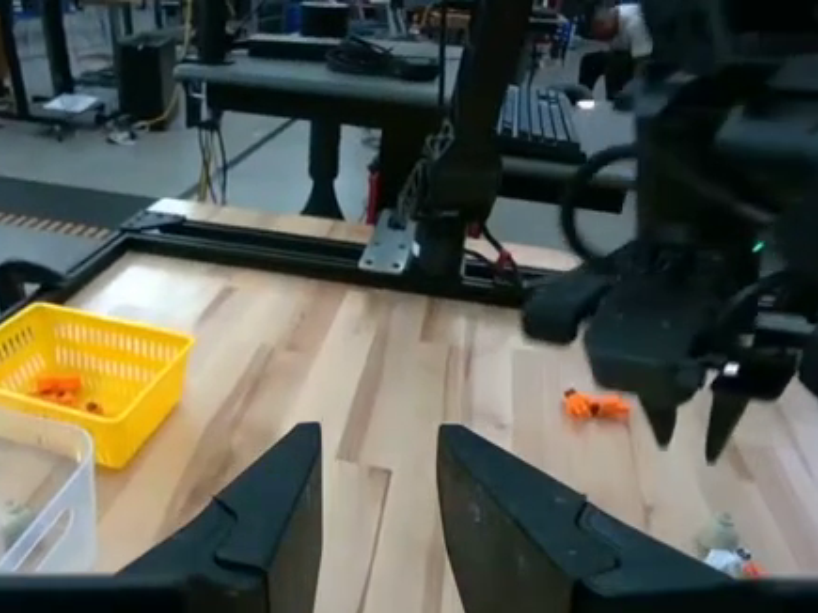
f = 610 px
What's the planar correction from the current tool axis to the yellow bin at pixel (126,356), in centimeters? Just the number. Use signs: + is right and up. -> -17.5, -12.3
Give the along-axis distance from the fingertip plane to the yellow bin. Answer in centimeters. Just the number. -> 36.6
